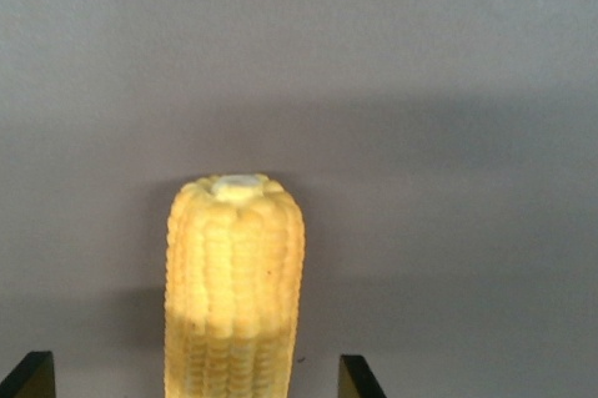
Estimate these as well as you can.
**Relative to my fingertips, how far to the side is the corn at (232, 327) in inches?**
0.4 inches right

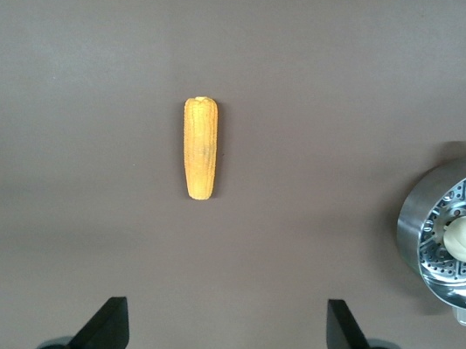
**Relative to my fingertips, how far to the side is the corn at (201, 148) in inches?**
2.4 inches left

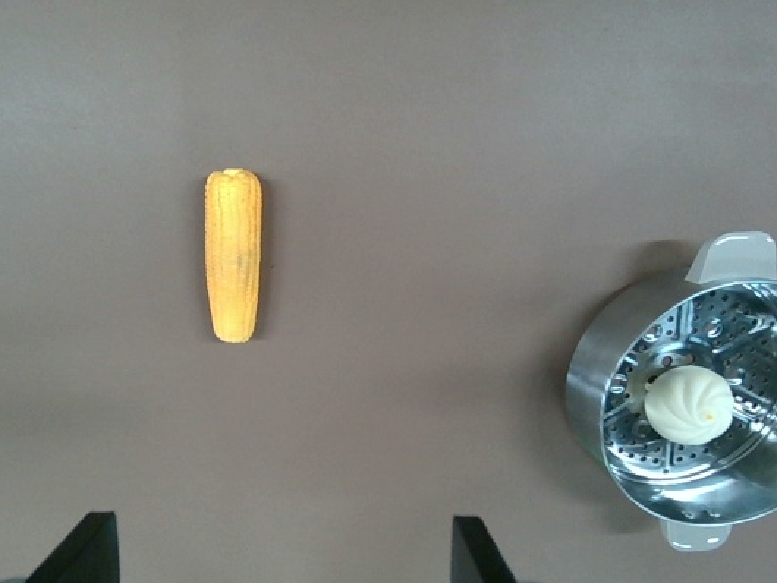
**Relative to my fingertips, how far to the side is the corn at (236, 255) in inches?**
2.6 inches left

